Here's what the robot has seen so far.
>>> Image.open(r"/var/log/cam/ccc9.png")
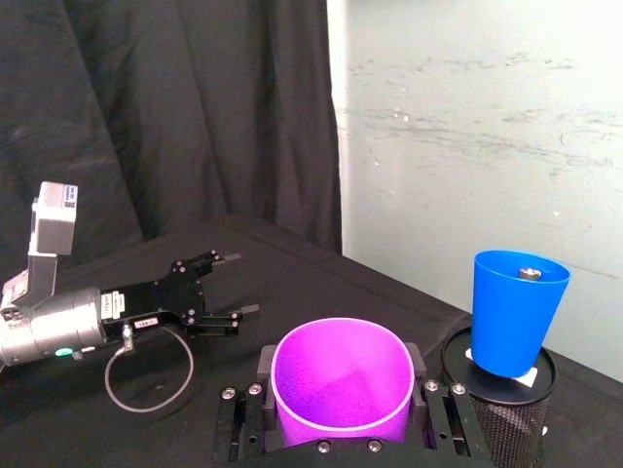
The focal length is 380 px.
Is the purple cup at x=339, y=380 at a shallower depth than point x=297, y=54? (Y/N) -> Y
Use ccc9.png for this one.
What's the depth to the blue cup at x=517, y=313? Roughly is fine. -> ~26 cm
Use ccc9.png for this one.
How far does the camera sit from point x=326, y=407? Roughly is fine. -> ~17 cm
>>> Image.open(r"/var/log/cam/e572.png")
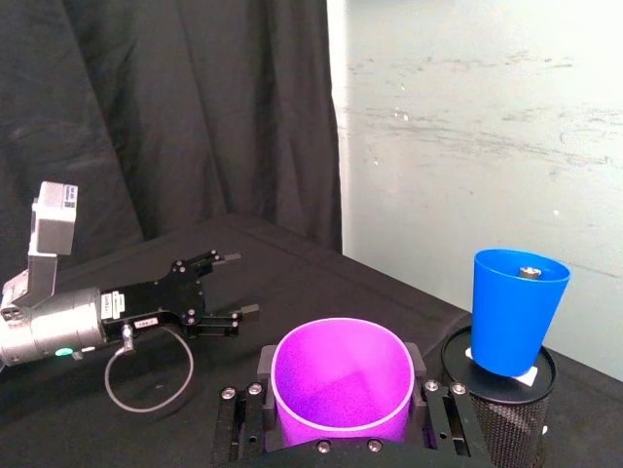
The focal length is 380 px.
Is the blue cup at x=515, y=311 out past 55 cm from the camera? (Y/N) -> N
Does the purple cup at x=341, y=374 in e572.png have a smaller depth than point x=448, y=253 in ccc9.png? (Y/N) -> Y
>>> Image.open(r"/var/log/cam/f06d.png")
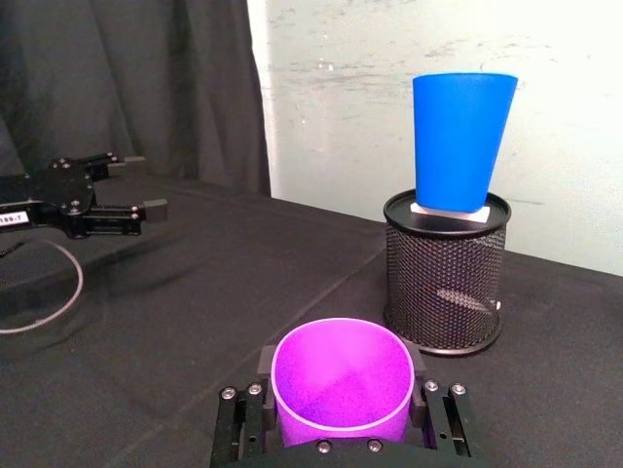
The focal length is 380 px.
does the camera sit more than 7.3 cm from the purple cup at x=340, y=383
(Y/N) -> Y
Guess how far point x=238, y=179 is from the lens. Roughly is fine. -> ~94 cm
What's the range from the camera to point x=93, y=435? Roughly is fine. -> ~23 cm
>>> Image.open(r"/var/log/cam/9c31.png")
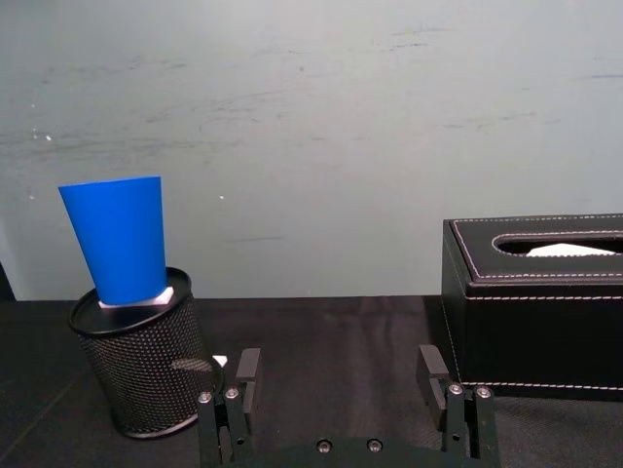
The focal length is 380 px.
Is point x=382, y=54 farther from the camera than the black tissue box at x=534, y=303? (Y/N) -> Y
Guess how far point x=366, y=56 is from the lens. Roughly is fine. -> ~61 cm
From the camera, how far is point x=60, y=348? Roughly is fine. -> ~40 cm
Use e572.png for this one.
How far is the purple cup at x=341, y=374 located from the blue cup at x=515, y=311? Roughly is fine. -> ~16 cm
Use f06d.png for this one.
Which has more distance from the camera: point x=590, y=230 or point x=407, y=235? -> point x=590, y=230
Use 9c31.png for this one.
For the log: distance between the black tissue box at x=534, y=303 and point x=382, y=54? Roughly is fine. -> ~48 cm
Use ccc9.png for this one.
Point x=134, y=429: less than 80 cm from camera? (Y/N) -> Y
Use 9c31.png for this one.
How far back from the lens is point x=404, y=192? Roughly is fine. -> ~68 cm
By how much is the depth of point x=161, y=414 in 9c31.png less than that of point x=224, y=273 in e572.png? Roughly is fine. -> 39 cm
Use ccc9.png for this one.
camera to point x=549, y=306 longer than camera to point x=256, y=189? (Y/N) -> N
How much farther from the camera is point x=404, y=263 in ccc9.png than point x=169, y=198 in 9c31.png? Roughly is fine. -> 24 cm
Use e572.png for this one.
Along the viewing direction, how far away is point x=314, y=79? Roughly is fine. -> ~87 cm
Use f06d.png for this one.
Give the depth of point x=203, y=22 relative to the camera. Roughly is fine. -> ~79 cm
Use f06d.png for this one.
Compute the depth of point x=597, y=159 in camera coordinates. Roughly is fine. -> ~57 cm
